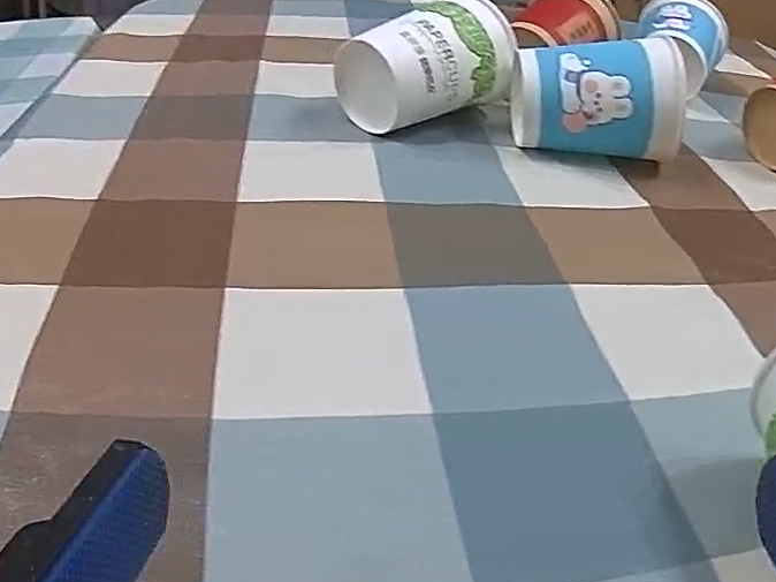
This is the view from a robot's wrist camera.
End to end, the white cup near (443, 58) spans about 0.102 metres.
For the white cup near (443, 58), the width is 0.059 metres.
